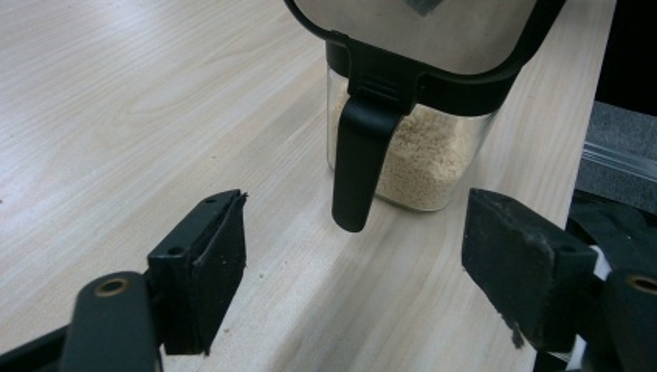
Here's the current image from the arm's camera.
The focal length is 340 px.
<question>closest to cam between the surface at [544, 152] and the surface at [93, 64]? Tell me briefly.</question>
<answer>The surface at [544, 152], I think.</answer>
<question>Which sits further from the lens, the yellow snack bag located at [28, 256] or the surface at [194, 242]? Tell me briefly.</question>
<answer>I don't see any yellow snack bag in this image.</answer>
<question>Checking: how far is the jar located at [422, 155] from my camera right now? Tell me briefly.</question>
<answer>That's 146 millimetres.</answer>
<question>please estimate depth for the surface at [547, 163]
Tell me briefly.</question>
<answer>It's about 199 millimetres away.</answer>
